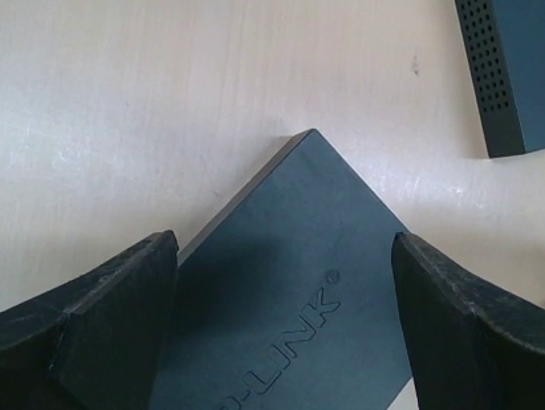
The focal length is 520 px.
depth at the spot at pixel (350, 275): 20 centimetres
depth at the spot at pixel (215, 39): 21 centimetres
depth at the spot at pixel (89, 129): 20 centimetres
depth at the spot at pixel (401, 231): 20 centimetres
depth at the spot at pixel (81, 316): 9 centimetres
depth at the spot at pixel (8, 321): 9 centimetres
